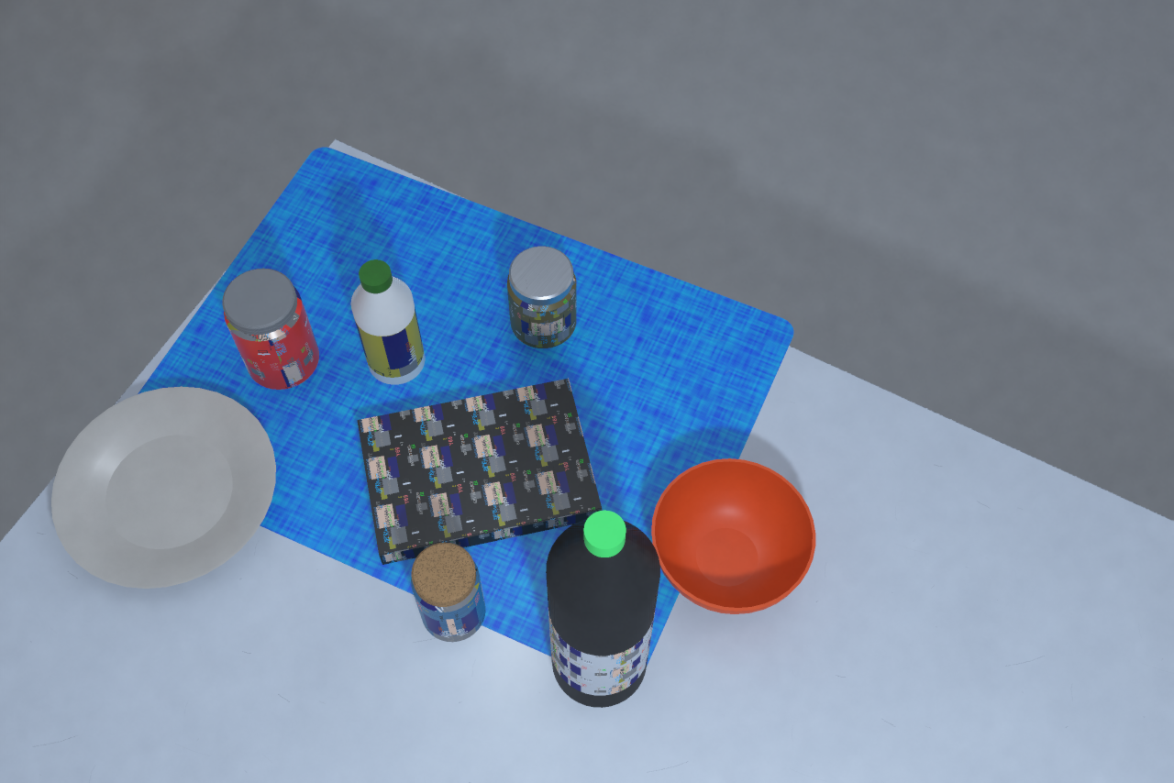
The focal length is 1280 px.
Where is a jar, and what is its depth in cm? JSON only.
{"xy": [542, 297], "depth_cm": 126.1}
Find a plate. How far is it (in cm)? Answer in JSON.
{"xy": [163, 487], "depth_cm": 126.1}
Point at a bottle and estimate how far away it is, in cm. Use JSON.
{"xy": [387, 325], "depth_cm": 122.5}
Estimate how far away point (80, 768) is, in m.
1.13
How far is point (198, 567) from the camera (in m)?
1.21
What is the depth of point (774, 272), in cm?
214.8
